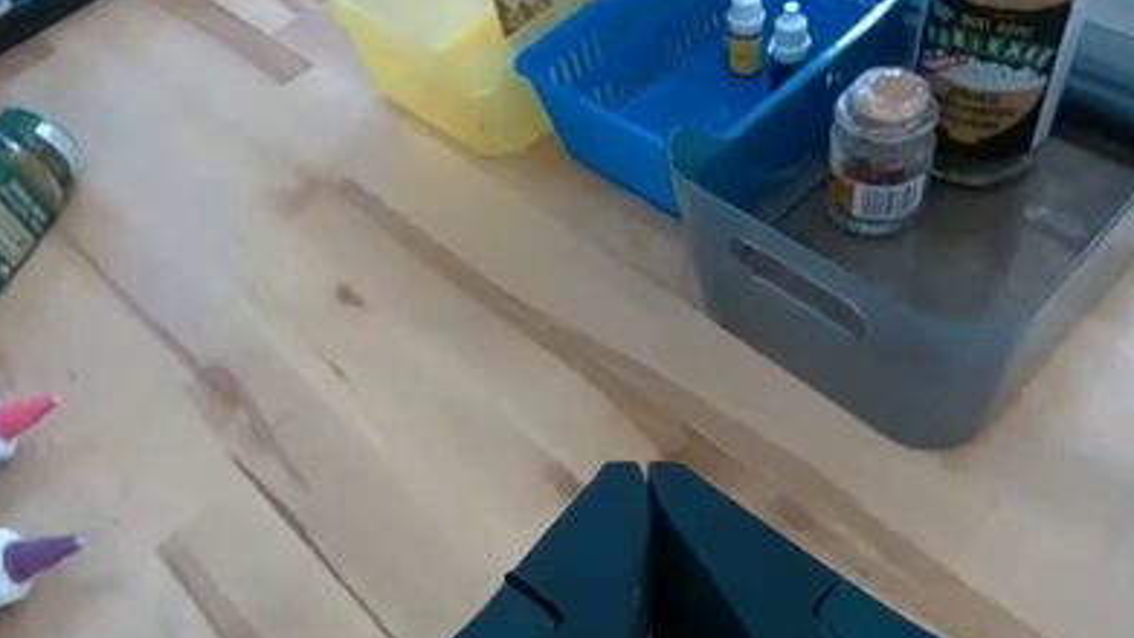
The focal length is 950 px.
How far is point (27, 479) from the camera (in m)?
0.395
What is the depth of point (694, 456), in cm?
35.1
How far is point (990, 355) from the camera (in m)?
0.285
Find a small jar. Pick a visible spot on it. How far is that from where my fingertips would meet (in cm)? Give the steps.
Where the fingertips would meet: pixel (666, 513), depth ≈ 10.9 cm
Small jar: pixel (883, 134), depth ≈ 35.8 cm
Ahead = object depth - fingertip depth = 35.8 - 10.9 = 24.9 cm
Right of the fingertips ≈ 10.6 cm
Down from the fingertips ≈ -10.1 cm
Total distance = √(ahead² + right² + down²) = √(24.9² + 10.6² + (-10.1)²) = 28.9 cm
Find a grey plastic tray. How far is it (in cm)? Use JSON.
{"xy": [915, 317], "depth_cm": 27.7}
